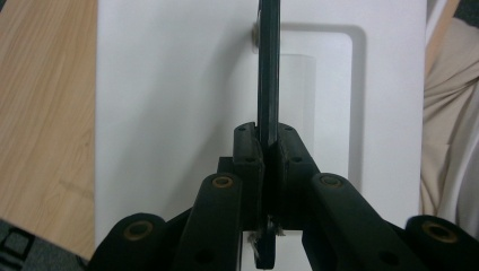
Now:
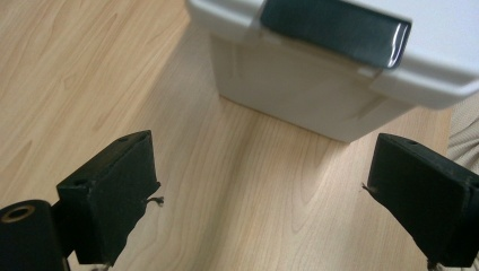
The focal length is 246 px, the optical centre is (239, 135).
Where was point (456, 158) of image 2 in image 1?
[427, 107]
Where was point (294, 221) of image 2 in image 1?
hidden
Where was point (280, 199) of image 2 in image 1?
hidden
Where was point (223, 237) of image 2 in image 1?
hidden
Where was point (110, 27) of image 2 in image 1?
out of view
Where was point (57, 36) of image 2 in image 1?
out of view
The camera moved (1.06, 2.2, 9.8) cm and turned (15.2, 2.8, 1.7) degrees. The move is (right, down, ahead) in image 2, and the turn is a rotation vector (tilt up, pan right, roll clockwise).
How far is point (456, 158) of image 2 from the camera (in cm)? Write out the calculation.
Same point in image 1: (427, 107)
Lens distortion: small
Without the rotation = (427, 107) rotated by (-15.2, -2.8, -1.7) degrees = (409, 167)
Parallax in x = 409 - 456 = -47 px
Pixels from centre = 409 - 239 = 170 px
Depth = (focal length × move right - pixels from centre × move ahead) / parallax = (246 × 1.06 - 170 × 9.8) / (-47) = (260.76 - 1666) / (-47) = -1405.24 / (-47) = 29.9 cm
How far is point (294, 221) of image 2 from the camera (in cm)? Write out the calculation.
Same point in image 1: hidden, so can't triangulate
Depth by eye ≈ 22.9 cm
